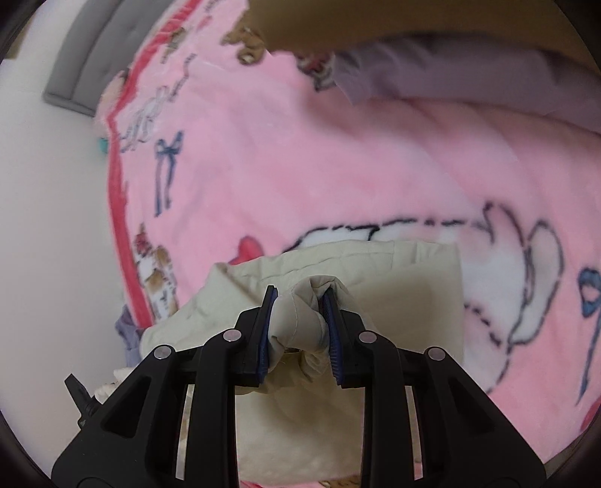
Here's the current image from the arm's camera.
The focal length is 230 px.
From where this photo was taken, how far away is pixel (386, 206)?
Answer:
About 19.6cm.
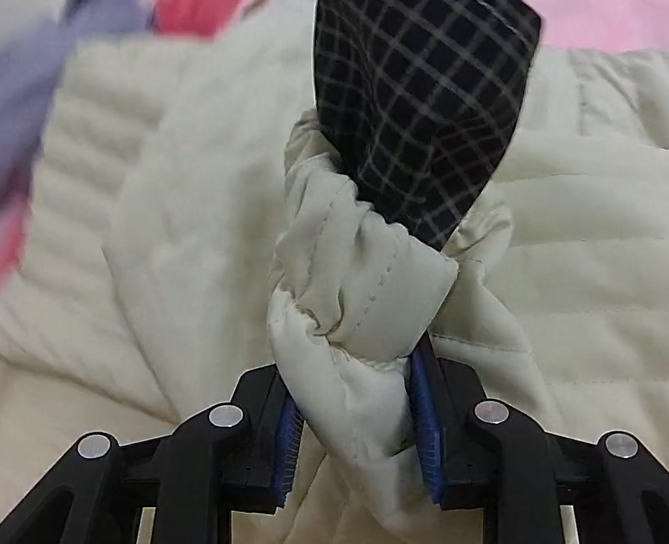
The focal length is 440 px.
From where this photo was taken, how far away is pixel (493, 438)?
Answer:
About 7.0cm.
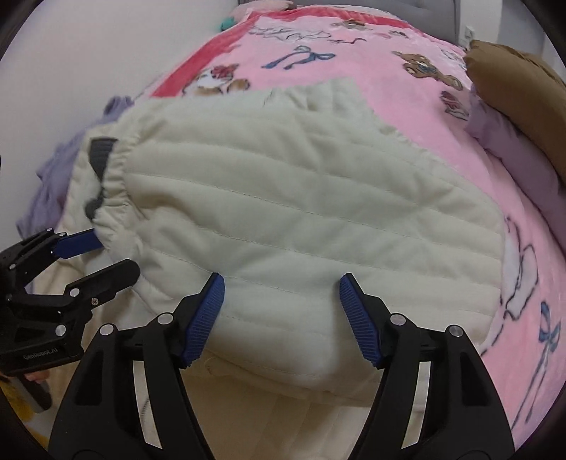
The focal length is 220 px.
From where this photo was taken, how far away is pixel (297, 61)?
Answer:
About 39.8cm.
